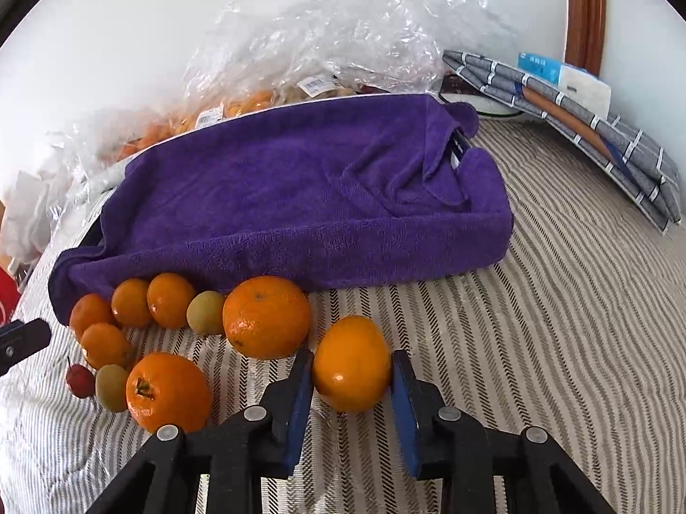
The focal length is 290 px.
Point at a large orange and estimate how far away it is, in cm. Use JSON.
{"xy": [266, 317], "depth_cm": 12.2}
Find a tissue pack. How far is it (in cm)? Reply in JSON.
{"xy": [563, 78], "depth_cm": 21.5}
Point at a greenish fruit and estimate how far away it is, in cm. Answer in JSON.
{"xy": [206, 312], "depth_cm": 13.9}
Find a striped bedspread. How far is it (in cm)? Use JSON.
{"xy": [560, 321], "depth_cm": 12.8}
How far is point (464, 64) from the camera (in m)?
0.26
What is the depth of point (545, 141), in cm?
25.2
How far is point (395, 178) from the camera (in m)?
0.20
